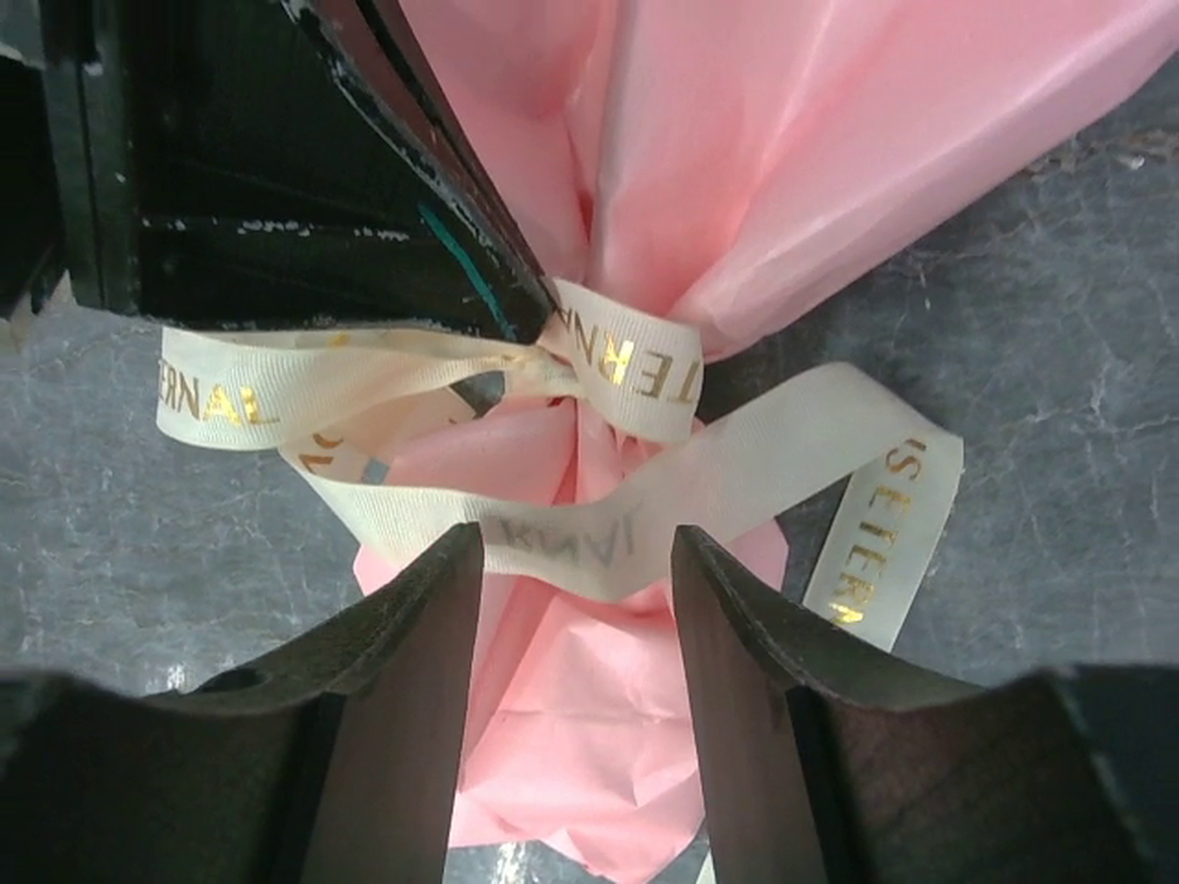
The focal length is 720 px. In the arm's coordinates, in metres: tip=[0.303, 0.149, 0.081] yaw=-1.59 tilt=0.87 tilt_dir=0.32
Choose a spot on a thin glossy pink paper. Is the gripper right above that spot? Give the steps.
Thin glossy pink paper: pixel (866, 129)
Spot straight below the gripper: (584, 540)
Error right in the picture: about 0.055 m
Error up in the picture: about 0.078 m
Picture right, in the arm's axes = (cos(yaw), sin(yaw)) = (cos(-1.59), sin(-1.59)) = (-0.019, -1.000)
Picture up, in the arm's axes = (-sin(yaw), cos(yaw)) = (1.000, -0.019)
Move = error right * picture right + error up * picture up = 0.055 * (-0.019, -1.000) + 0.078 * (1.000, -0.019) = (0.077, -0.056) m
New position = tip + move = (0.303, 0.149) + (0.077, -0.056) = (0.380, 0.093) m
Length of the move = sqrt(0.077^2 + (-0.056)^2) = 0.095 m
Lined up (within 0.02 m)? 0.095 >= 0.02, so no
